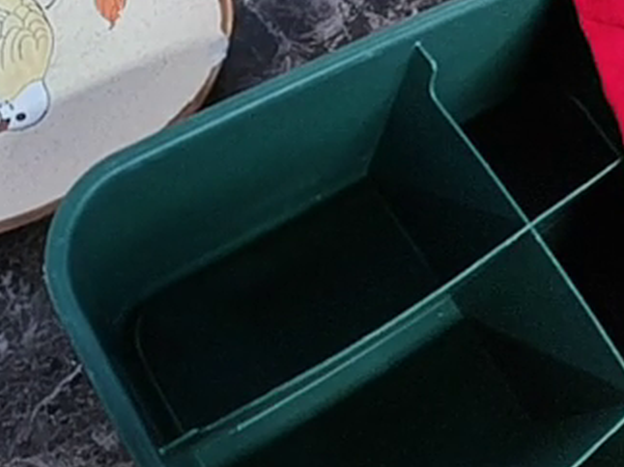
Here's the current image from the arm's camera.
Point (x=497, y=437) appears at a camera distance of 0.223 m.
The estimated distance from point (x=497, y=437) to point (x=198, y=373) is 0.107 m.
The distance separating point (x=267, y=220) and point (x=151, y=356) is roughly 0.061 m.
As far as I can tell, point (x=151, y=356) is 0.214 m from the camera.
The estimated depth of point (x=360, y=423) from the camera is 0.218 m.
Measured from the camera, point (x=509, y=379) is 0.229 m away.
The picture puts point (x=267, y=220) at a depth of 0.229 m.
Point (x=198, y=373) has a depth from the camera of 0.214 m.
